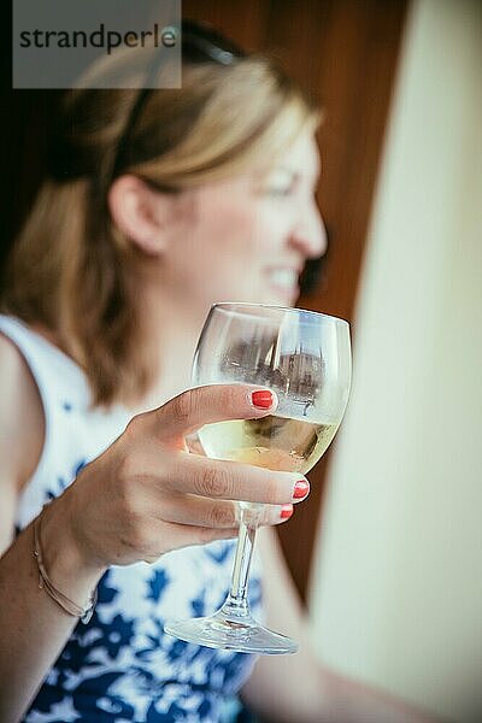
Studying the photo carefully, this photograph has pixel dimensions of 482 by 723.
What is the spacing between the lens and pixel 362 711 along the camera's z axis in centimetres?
142

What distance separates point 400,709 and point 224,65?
3.13 feet

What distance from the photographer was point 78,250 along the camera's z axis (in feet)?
4.92

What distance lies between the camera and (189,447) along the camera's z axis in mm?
775

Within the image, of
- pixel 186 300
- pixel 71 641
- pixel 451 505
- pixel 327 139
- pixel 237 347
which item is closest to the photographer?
pixel 237 347

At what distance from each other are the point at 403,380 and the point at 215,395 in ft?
5.41

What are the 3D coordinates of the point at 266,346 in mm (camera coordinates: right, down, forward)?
(19, -11, 726)

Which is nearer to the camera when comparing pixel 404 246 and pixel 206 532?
pixel 206 532

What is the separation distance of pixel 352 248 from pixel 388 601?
866 mm

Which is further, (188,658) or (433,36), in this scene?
(433,36)

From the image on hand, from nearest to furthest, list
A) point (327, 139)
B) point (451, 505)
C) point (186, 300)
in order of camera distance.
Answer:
1. point (186, 300)
2. point (327, 139)
3. point (451, 505)

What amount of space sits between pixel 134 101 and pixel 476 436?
1.22 meters

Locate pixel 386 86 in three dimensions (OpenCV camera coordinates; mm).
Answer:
(290, -549, 2016)

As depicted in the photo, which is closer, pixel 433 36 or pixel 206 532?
pixel 206 532

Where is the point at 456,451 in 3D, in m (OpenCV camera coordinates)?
(0.50, 0.21, 2.33)

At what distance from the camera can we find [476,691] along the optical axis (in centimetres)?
228

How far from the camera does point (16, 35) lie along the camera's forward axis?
1.51 meters

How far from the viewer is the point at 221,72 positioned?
1489 millimetres

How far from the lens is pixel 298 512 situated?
6.59 feet

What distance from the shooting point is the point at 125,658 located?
1.20m

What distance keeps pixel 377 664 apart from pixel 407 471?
45 centimetres

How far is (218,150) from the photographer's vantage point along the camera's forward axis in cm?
144

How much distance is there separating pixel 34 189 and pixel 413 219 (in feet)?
3.17
